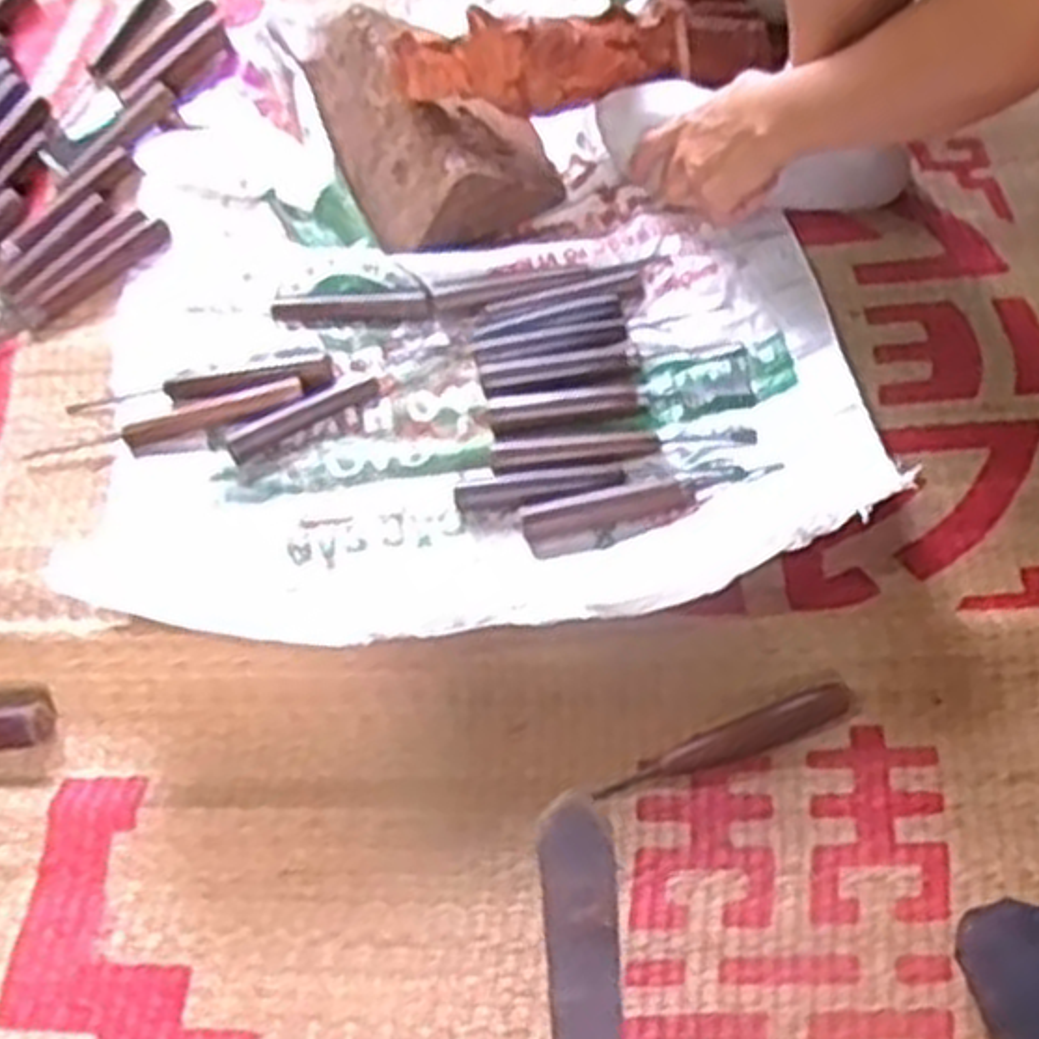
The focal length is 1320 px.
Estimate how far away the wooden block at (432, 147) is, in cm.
95.3
